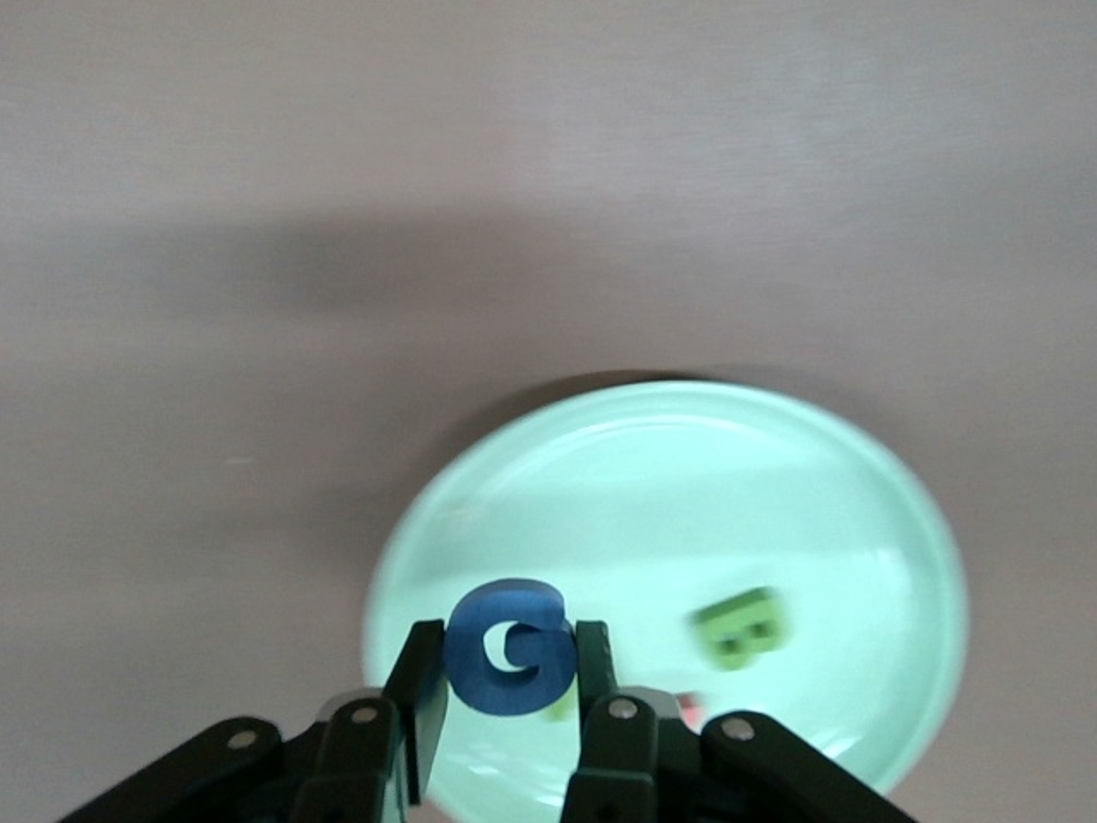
- 7 centimeters wide hole, the green N-shaped toy letter at pixel (741, 626) pass or not
- Yes
- how far the green plate at pixel (691, 513) from the green N-shaped toy letter at pixel (741, 626)
[cm]
- 4.7 centimeters
